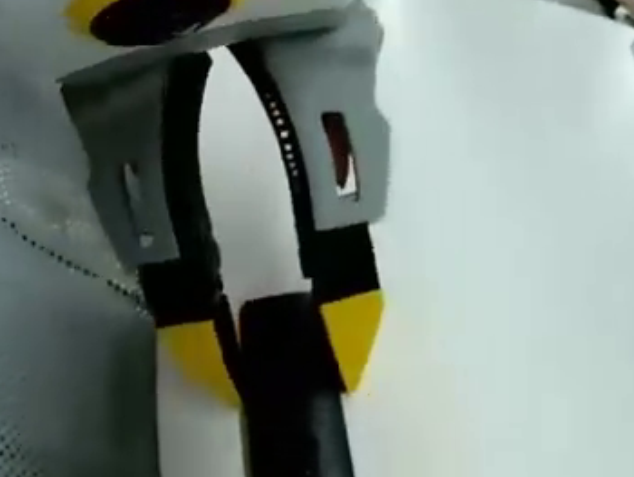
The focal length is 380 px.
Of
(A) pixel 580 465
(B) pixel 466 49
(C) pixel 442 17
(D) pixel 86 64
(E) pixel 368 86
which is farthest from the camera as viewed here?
(C) pixel 442 17

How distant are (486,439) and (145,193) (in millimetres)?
170

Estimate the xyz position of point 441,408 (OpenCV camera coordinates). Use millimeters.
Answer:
(56, 76, 155)

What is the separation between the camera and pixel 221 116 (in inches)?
11.76

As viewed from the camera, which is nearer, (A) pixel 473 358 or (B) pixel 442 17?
(A) pixel 473 358

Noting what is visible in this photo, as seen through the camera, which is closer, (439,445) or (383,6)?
(439,445)

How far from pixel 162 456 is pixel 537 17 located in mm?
689

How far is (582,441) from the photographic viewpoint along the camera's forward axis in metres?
0.13

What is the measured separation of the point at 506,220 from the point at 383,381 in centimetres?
12.7

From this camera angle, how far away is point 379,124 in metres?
0.11

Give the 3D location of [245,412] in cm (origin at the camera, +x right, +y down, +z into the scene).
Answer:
(-3.3, 7.5, 15.4)

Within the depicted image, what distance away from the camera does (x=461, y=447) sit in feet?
0.47

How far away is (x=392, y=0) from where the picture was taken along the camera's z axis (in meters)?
0.46

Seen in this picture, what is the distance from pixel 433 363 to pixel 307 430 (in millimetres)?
68

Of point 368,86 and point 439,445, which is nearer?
point 368,86

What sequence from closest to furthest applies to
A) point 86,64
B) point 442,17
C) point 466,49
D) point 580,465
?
point 86,64
point 580,465
point 466,49
point 442,17

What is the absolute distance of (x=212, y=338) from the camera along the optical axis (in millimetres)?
136

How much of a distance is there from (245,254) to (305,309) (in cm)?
5.5

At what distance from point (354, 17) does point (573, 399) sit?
19.0cm

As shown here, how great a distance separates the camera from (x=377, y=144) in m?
0.11

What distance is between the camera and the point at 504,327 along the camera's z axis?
0.17m

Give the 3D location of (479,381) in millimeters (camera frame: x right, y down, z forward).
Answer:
(77, 66, 160)

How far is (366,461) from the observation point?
14.4 centimetres
